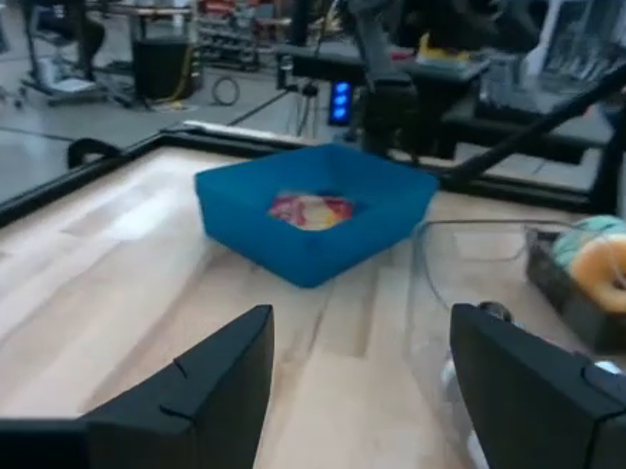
Prompt: Looking down the gripper's axis, how far ahead of the tips is the yellow donut @ x=623, y=270 in millimetres? A rough figure will do. Format: JSON
Response: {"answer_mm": 263}

Prompt: What left-right shift would put the TCP in line with the yellow donut @ x=623, y=270 in millimetres? A rough figure will do. Format: JSON Use signs: + is right.
Response: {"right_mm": 243}

